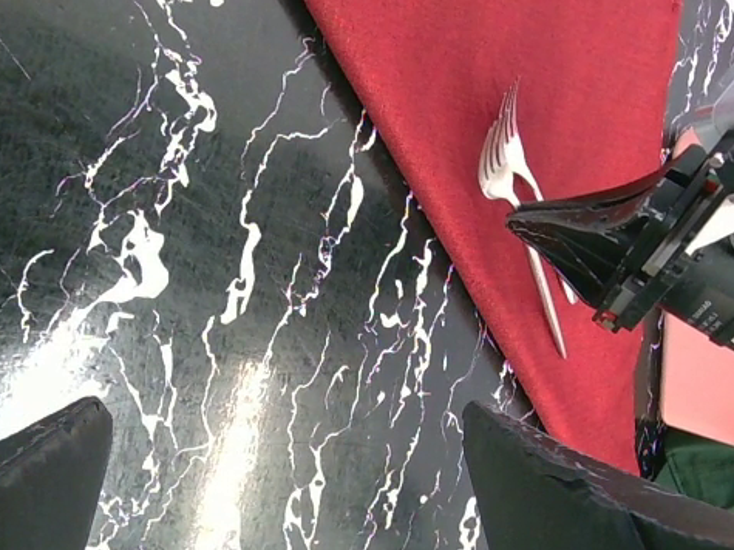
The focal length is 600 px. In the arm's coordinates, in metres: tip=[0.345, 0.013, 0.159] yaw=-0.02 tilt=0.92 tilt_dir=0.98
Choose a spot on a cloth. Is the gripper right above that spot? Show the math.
Cloth: at (430, 34)
Going straight down, the gripper lands at: (98, 338)
Offset right in the image ≈ 0.194 m
Offset up in the image ≈ 0.166 m
Image right, in the arm's axes = (cos(yaw), sin(yaw)) = (cos(-0.02), sin(-0.02)) = (1.000, -0.020)
Image up, in the arm's axes = (-sin(yaw), cos(yaw)) = (0.020, 1.000)
Move = offset right × image right + offset up × image up = 0.194 × (1.000, -0.020) + 0.166 × (0.020, 1.000) = (0.197, 0.162) m
Goal = tip + move = (0.345, 0.013) + (0.197, 0.162) = (0.542, 0.175) m
Length of the move = √(0.197² + 0.162²) = 0.255 m
Lined up (within 0.02 m)? 0.255 ≥ 0.02, so no
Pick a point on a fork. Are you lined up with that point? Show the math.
Fork: at (496, 176)
Going straight down, the gripper lands at: (98, 338)
Offset right in the image ≈ 0.264 m
Offset up in the image ≈ 0.091 m
Image right, in the arm's axes = (cos(yaw), sin(yaw)) = (cos(-0.02), sin(-0.02)) = (1.000, -0.020)
Image up, in the arm's axes = (-sin(yaw), cos(yaw)) = (0.020, 1.000)
Move = offset right × image right + offset up × image up = 0.264 × (1.000, -0.020) + 0.091 × (0.020, 1.000) = (0.266, 0.086) m
Goal = tip + move = (0.345, 0.013) + (0.266, 0.086) = (0.611, 0.099) m
Length of the move = √(0.266² + 0.086²) = 0.280 m
Lined up (within 0.02 m)? 0.280 ≥ 0.02, so no
